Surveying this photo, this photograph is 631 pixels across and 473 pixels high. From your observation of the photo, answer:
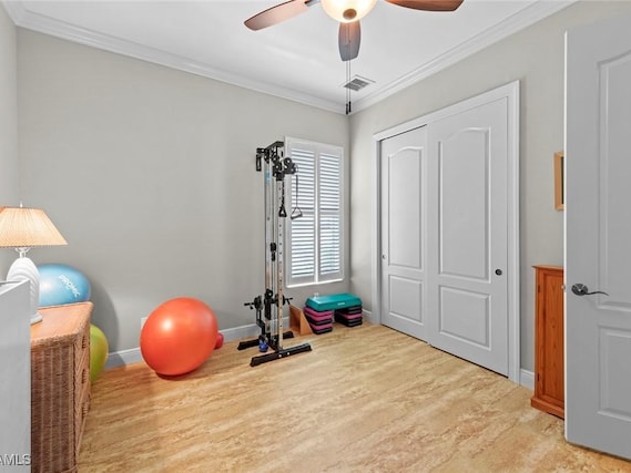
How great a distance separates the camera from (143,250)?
9.07ft

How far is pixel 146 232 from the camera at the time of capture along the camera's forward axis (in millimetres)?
2779

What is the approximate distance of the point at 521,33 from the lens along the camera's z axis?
2.38 m

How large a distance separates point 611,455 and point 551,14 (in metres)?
2.84

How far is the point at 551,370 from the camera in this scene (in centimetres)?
205

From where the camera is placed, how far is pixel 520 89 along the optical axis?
2.40 metres

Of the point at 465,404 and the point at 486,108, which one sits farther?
the point at 486,108

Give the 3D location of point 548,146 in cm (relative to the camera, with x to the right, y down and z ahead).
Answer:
(170, -66, 224)

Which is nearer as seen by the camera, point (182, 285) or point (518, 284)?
point (518, 284)

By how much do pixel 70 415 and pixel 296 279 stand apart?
2488 millimetres

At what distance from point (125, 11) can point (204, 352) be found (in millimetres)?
2717

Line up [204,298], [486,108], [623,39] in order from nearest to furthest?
1. [623,39]
2. [486,108]
3. [204,298]

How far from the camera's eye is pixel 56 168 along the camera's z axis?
2.40m

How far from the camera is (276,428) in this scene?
1863 mm

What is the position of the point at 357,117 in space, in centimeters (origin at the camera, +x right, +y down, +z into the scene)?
(55, -158, 403)

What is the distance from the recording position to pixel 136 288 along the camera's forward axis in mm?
2725

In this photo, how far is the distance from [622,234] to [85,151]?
371 centimetres

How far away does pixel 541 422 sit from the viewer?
1.93 m

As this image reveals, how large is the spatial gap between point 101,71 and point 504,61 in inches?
133

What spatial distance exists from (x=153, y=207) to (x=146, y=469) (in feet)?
6.73

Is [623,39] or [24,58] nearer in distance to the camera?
[623,39]

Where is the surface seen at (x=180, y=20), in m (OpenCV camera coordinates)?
(-1.07, -1.71, 2.36)

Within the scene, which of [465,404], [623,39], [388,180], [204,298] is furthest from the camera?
[388,180]
